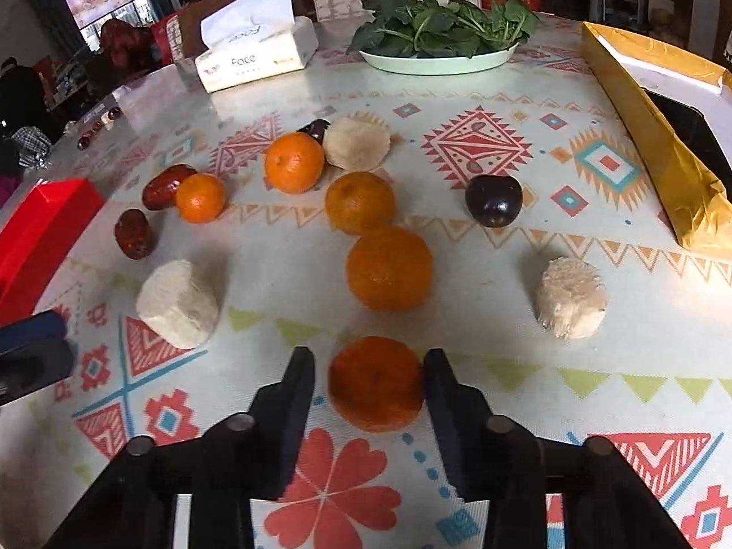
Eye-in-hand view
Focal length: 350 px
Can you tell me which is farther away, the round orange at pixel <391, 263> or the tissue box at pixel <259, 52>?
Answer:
tissue box
